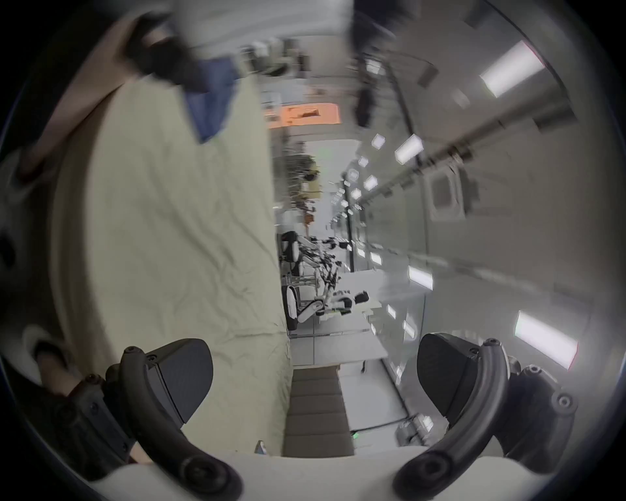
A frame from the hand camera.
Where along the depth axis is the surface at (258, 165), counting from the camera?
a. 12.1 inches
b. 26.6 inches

b

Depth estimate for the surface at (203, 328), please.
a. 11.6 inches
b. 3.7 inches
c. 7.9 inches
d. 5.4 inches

a

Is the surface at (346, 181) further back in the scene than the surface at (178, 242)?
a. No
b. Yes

b

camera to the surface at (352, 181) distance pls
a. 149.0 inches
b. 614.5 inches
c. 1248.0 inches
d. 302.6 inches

d

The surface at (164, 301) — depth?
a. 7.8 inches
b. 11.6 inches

a

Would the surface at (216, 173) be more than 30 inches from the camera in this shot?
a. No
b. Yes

a

